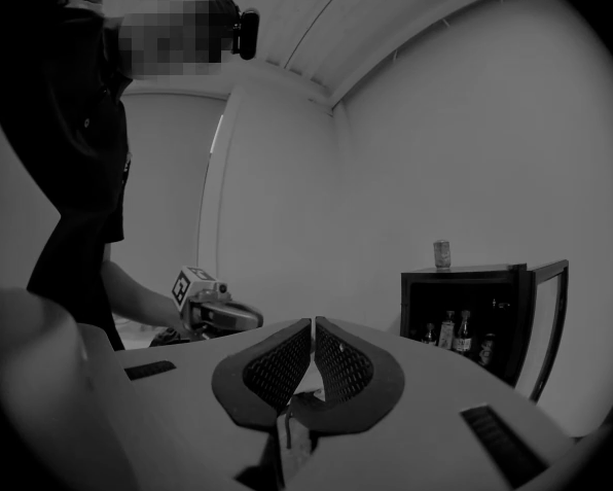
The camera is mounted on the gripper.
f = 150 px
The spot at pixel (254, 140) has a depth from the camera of 93.3 cm.
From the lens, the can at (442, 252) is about 48.7 cm away.
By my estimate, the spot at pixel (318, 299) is 101.0 cm from the camera.
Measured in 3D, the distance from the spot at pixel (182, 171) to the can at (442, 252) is 142.1 cm.
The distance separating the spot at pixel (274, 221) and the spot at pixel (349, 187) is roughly 68.8 cm.
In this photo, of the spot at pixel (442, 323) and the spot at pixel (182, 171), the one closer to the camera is the spot at pixel (442, 323).
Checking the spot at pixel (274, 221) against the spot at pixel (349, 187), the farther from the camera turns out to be the spot at pixel (349, 187).
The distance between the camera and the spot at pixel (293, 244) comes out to 97.5 cm.
